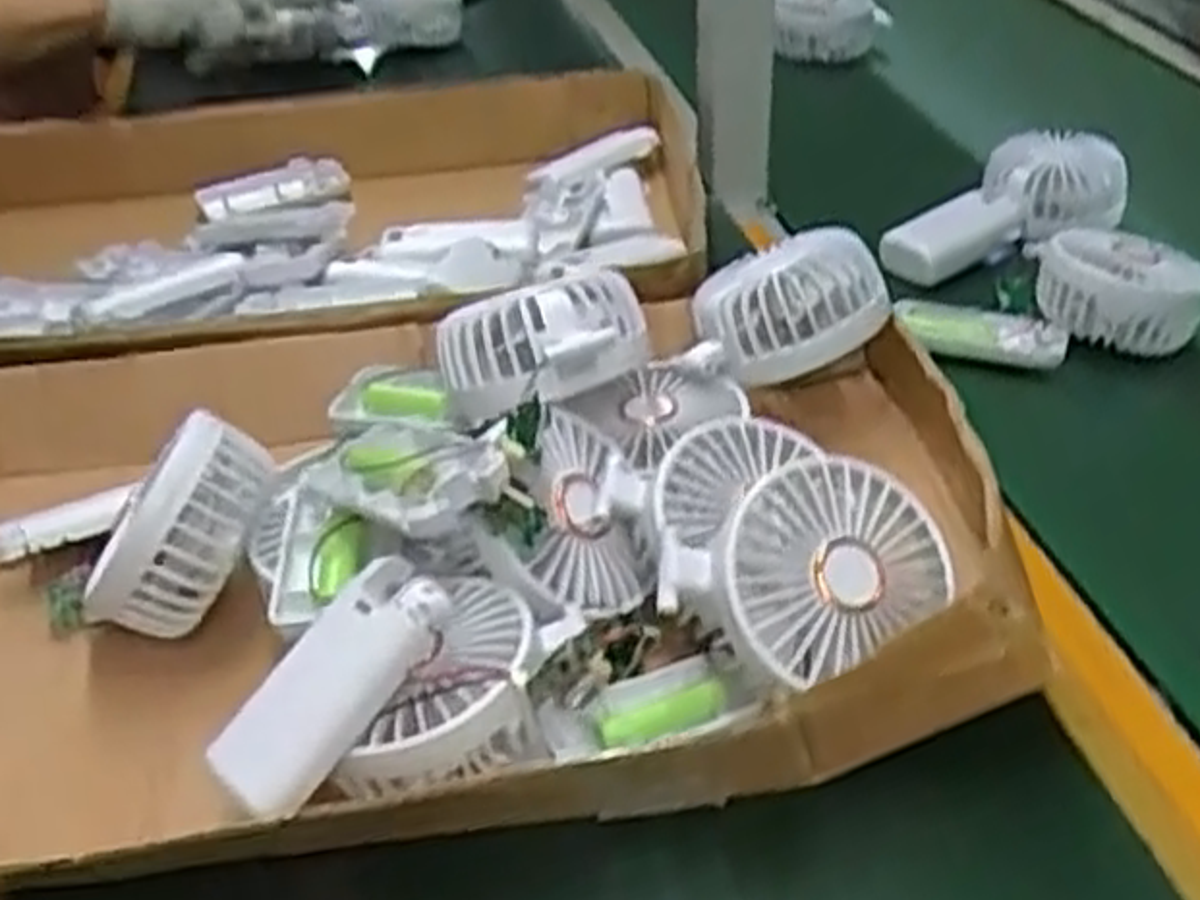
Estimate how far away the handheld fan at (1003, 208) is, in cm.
81.7
